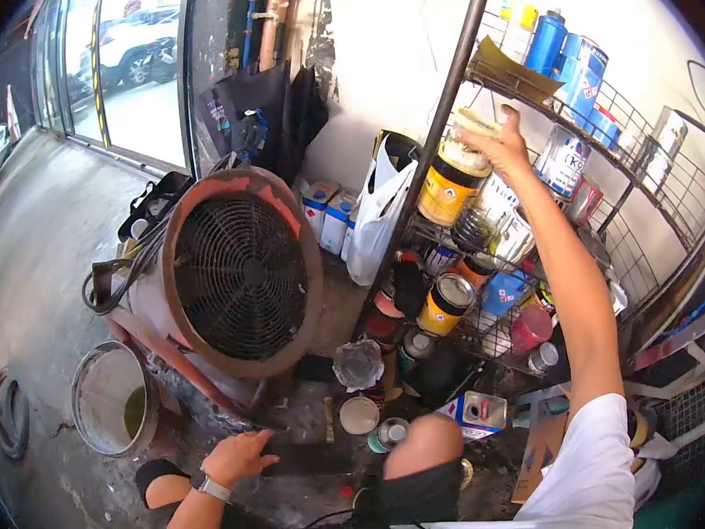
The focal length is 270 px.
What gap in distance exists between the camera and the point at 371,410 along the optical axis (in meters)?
0.744

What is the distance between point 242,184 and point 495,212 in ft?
1.781

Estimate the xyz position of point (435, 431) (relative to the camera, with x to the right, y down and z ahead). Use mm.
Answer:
(157, 307, 418)

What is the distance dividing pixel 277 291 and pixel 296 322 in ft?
0.322

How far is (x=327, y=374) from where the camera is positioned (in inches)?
34.26

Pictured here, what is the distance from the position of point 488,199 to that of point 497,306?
39.0 cm

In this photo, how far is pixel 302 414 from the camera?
30.01 inches

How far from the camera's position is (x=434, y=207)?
0.480m

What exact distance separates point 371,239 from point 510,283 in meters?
0.406

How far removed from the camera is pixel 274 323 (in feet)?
2.035

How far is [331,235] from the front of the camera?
3.729 ft

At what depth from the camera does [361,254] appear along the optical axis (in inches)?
23.41

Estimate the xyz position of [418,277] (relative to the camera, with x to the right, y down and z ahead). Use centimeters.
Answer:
(17.8, 3.5, 71.5)

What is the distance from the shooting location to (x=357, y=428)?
0.734 metres

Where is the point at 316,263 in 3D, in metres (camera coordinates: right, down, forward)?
(-0.102, -0.002, 0.775)

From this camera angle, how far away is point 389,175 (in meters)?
0.520

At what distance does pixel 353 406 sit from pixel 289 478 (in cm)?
31.1
